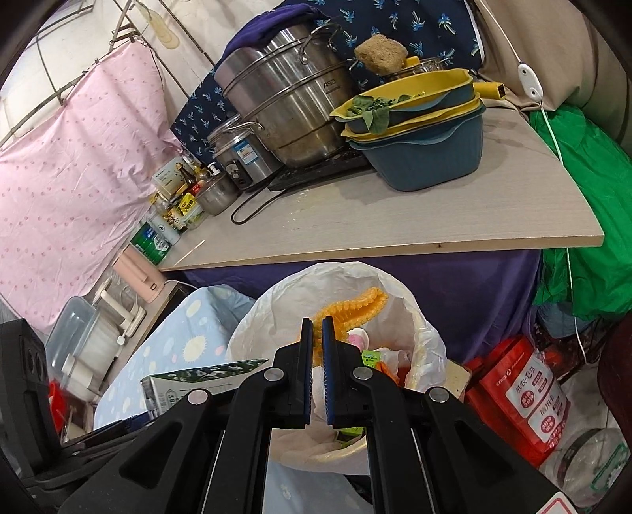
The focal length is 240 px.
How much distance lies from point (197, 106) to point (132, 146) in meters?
0.412

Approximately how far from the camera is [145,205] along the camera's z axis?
3.365 feet

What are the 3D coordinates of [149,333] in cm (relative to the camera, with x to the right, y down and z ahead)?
(-61.0, 24.4, 70.9)

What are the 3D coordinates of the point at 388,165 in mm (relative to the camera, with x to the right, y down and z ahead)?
(97, -139, 309)

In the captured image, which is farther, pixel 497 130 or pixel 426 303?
pixel 426 303

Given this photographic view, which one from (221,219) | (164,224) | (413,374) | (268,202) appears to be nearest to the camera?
(413,374)

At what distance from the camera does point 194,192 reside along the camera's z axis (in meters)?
1.069

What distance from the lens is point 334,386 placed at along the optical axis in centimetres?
7.4

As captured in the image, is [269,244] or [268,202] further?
[268,202]

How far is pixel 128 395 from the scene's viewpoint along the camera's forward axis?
1.358 ft

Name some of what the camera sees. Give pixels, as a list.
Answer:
- red bag (525,395)
- orange foam fruit net (351,306)

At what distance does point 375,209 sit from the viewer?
35.0cm

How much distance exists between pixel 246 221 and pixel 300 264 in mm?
276

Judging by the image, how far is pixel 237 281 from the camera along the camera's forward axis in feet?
2.531

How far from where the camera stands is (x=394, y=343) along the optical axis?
37.3 cm

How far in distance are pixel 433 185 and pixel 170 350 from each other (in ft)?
1.937

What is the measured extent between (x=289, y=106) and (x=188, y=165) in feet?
3.105

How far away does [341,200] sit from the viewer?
0.428 meters
